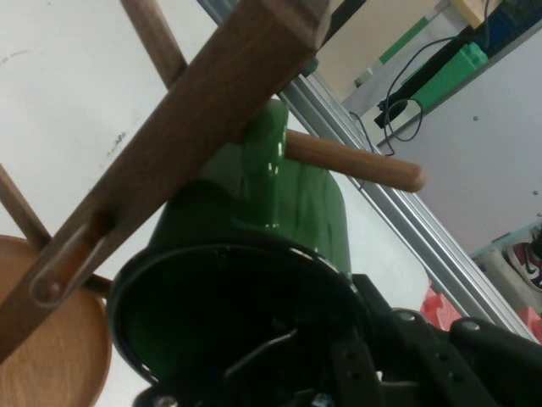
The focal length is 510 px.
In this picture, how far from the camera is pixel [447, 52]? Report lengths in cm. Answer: Its depth is about 124.7 cm.
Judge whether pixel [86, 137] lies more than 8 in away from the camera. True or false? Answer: True
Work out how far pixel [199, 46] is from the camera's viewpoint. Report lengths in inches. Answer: It's 25.5 in away.
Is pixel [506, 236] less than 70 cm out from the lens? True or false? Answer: False
